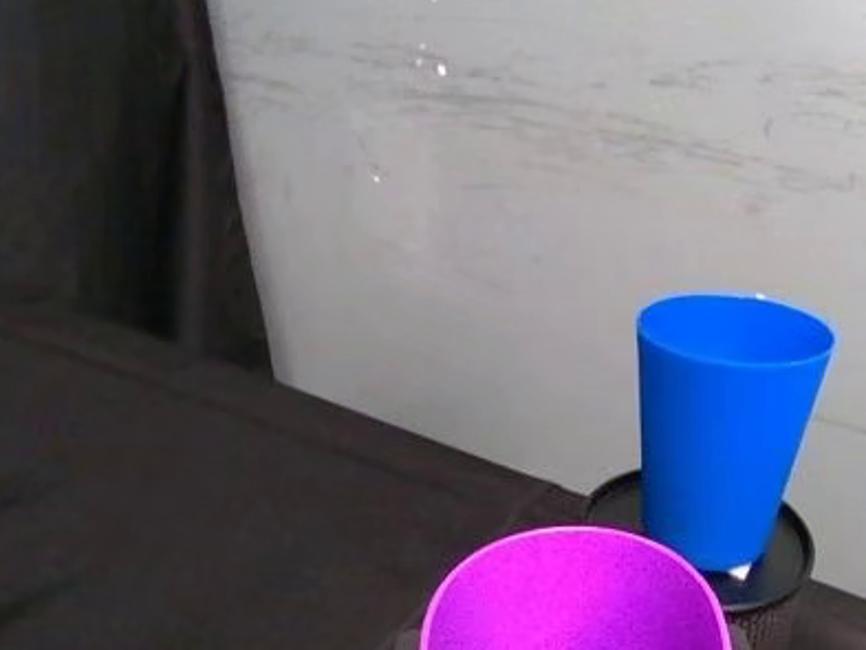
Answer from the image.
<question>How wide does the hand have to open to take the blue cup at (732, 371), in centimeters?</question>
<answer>5.1 cm</answer>
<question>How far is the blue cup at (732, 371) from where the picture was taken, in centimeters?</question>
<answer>25.7 cm</answer>
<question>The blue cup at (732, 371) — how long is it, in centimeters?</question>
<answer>9.7 cm</answer>
